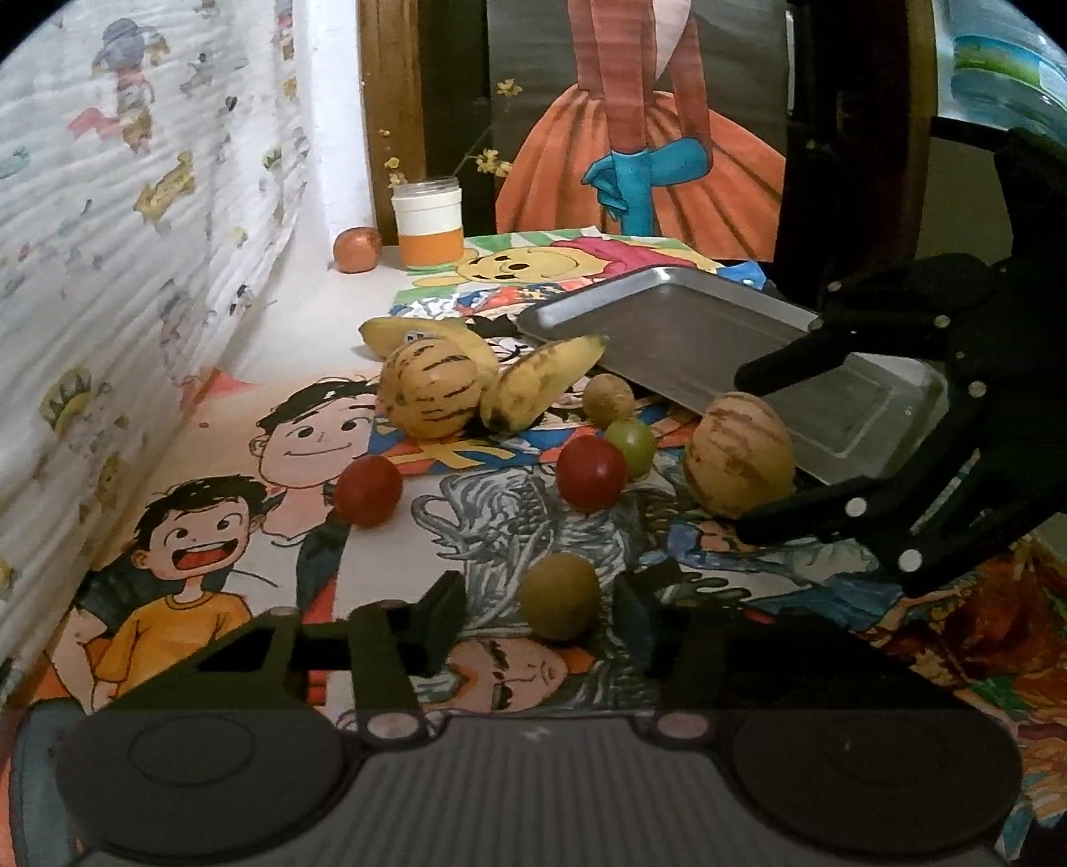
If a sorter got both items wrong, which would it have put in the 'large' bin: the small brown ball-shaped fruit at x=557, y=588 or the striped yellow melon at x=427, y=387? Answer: The small brown ball-shaped fruit
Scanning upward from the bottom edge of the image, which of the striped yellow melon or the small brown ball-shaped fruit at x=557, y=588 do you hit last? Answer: The striped yellow melon
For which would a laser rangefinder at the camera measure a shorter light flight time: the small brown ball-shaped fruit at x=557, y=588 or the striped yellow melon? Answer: The small brown ball-shaped fruit
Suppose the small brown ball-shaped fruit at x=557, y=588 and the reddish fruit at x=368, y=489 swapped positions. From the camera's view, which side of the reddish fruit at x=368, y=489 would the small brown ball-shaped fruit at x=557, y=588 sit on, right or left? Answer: Left
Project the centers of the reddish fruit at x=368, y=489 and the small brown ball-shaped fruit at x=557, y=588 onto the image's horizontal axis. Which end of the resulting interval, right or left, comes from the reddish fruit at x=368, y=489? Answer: Left
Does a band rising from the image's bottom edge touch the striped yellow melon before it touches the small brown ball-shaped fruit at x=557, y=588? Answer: No
